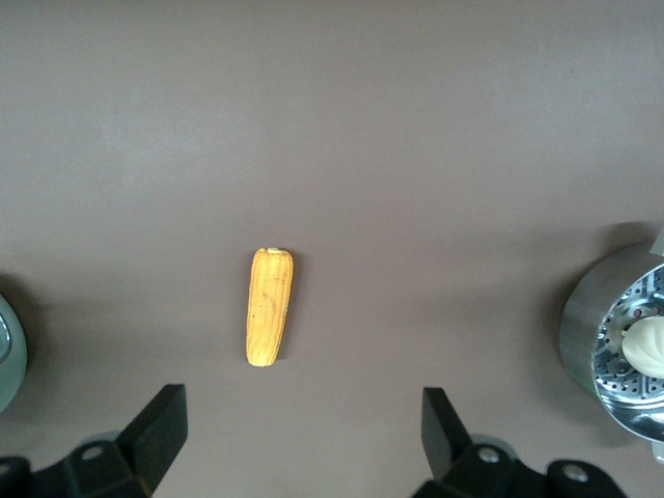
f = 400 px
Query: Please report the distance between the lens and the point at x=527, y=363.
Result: 0.548 meters
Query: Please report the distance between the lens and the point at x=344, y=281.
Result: 0.532 meters
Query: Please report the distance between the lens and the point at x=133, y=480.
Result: 0.093 meters
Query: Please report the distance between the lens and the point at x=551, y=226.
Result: 0.511 meters
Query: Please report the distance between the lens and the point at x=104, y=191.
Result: 0.517 meters
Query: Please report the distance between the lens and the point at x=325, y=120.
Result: 0.494 meters
